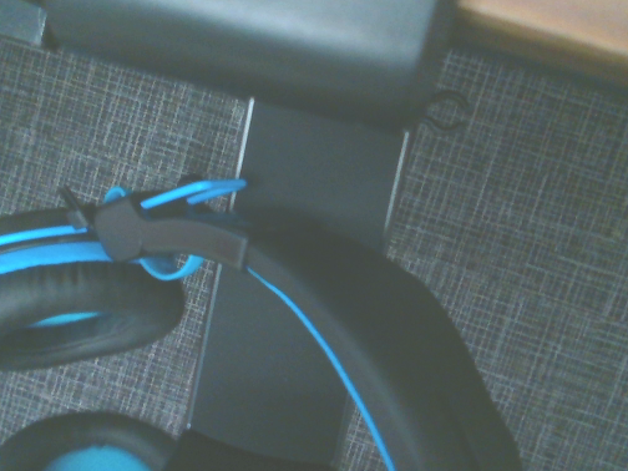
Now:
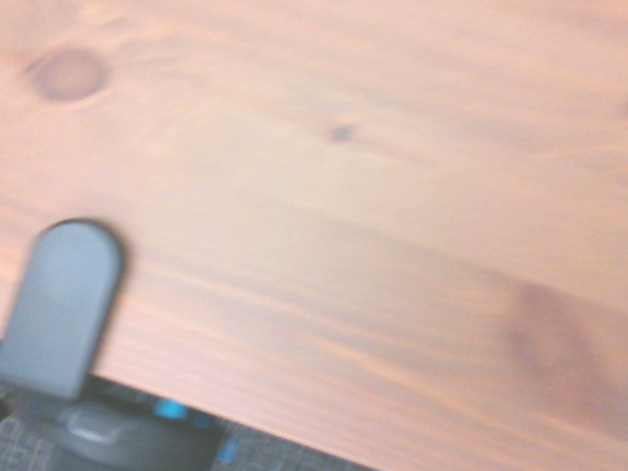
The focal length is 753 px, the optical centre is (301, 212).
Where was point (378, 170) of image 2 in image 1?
out of view
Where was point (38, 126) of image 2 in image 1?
out of view
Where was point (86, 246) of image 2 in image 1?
out of view
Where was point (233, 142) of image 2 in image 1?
out of view
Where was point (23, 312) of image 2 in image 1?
out of view
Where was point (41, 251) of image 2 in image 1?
out of view
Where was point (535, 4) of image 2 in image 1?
out of view
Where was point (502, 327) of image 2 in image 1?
out of view
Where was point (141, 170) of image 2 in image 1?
out of view
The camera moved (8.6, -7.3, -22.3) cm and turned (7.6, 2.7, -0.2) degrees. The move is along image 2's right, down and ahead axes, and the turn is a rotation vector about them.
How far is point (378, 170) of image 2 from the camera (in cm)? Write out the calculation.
Same point in image 1: out of view, so can't triangulate
Estimated depth ≈ 29.0 cm
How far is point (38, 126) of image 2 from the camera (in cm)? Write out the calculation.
Same point in image 1: out of view, so can't triangulate
Estimated depth ≈ 29.9 cm
